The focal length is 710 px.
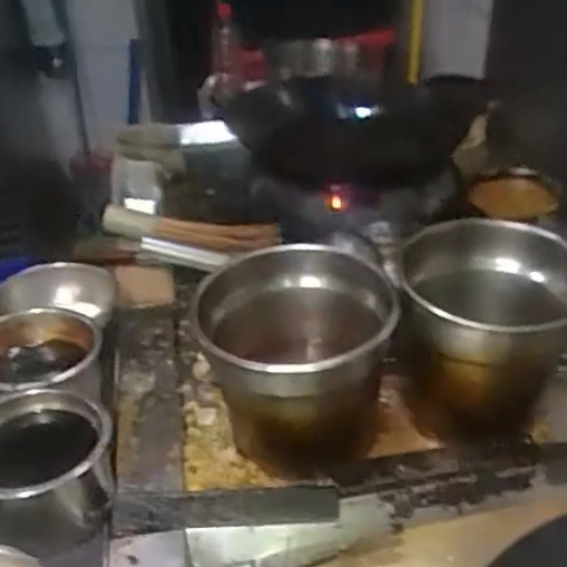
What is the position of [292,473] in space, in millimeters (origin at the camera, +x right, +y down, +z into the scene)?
(11, 236, 859)

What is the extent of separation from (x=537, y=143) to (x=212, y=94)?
2.462 feet

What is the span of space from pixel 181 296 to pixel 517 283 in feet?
1.93

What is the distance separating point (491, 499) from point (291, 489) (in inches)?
9.59

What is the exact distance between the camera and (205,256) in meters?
1.10

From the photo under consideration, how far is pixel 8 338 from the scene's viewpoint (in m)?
0.98

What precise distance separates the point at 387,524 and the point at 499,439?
187mm

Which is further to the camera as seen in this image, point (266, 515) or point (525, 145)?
point (525, 145)

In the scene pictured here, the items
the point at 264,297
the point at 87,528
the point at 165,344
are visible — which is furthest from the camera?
the point at 165,344

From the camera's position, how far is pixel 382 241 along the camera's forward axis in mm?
1222

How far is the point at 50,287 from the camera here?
1.15m

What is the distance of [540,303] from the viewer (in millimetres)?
900

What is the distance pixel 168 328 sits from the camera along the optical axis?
1.14 meters

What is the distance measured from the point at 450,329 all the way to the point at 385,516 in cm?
23.1

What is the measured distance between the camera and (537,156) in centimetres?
134.5

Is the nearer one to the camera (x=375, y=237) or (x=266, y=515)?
(x=266, y=515)

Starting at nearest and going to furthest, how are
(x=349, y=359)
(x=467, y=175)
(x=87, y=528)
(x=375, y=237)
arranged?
(x=349, y=359), (x=87, y=528), (x=375, y=237), (x=467, y=175)

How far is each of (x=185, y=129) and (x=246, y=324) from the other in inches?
41.06

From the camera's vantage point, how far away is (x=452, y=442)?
863 mm

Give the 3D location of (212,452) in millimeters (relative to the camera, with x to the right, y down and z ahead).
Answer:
(-90, 214, 887)

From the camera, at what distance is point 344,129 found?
1.64 meters

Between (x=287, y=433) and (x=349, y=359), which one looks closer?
(x=349, y=359)

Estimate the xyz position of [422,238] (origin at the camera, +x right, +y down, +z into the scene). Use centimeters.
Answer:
(18.2, -5.7, 91.8)
